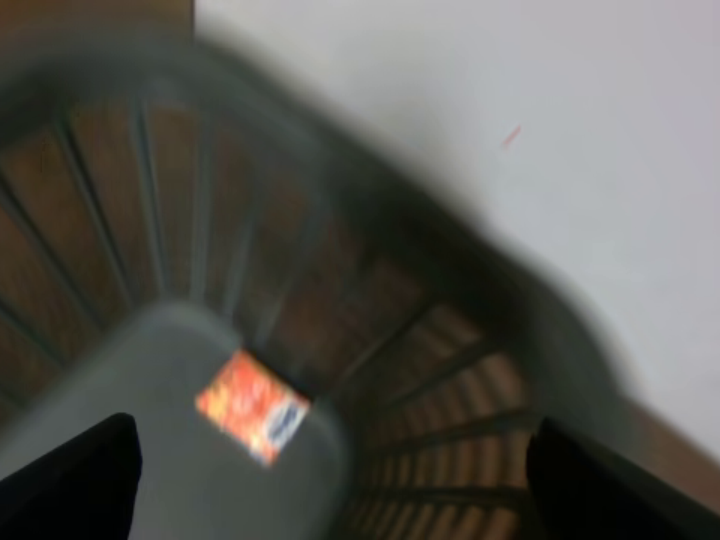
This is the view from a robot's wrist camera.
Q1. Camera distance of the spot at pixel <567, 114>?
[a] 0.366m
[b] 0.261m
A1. a

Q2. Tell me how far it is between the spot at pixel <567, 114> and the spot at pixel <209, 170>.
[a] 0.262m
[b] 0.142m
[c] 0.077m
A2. a

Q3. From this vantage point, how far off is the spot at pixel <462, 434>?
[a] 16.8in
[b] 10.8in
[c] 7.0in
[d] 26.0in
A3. b

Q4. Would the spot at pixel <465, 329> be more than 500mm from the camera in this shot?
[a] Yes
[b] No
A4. b

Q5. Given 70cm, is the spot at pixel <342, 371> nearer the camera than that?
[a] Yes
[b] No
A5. a

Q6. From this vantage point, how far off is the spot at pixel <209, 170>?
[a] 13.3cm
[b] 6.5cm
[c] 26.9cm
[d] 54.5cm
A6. c

